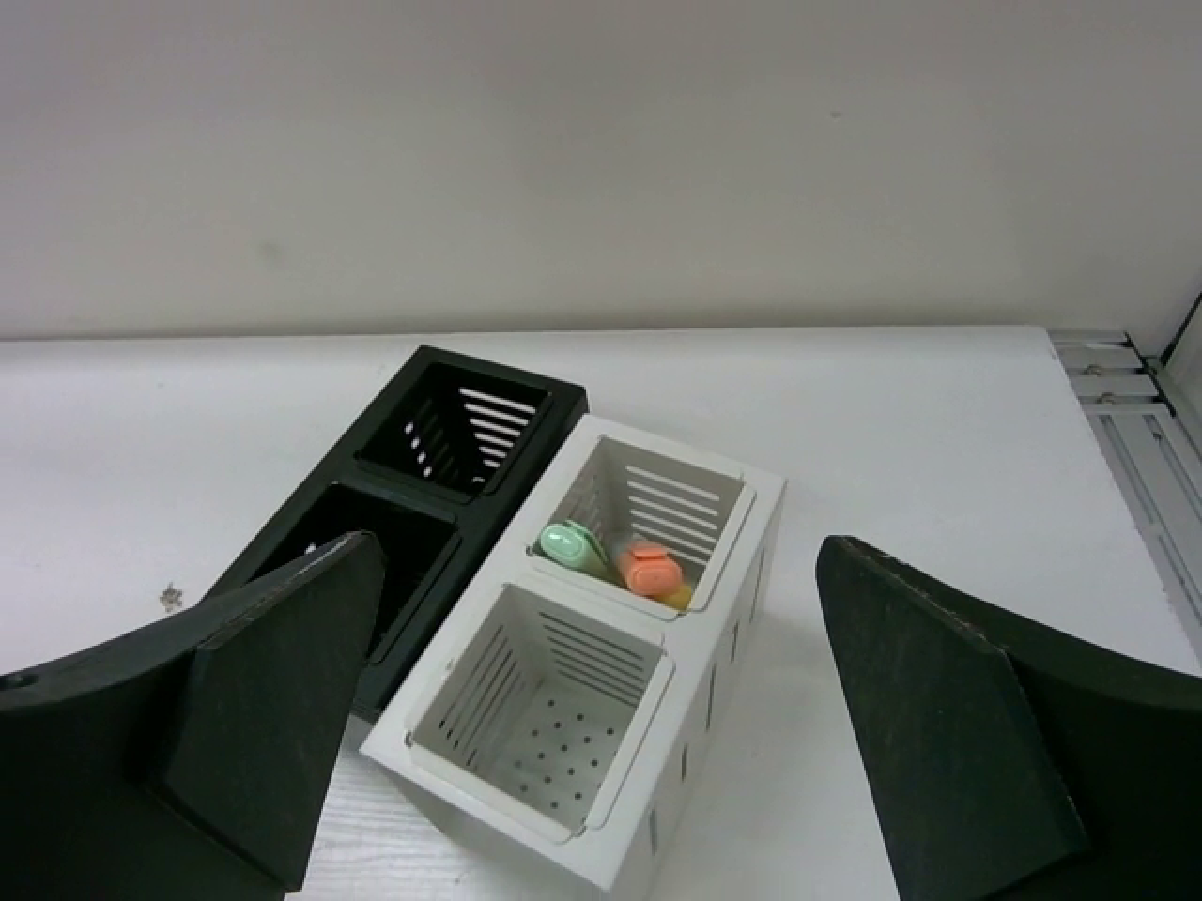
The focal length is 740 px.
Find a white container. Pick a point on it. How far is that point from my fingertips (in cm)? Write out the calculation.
Where the fingertips would meet: pixel (594, 551), depth ≈ 14.9 cm
White container: pixel (549, 727), depth ≈ 37.6 cm
Forward = object depth - fingertip depth = 37.6 - 14.9 = 22.7 cm
Right of the fingertips ≈ -2.3 cm
Down from the fingertips ≈ 12.2 cm
Straight-line distance = √(forward² + right² + down²) = √(22.7² + (-2.3)² + 12.2²) = 25.9 cm
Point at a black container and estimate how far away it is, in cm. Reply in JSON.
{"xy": [444, 455], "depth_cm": 44.5}
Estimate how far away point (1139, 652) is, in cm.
39.3
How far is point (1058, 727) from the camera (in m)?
0.070
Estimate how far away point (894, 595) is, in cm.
10.9
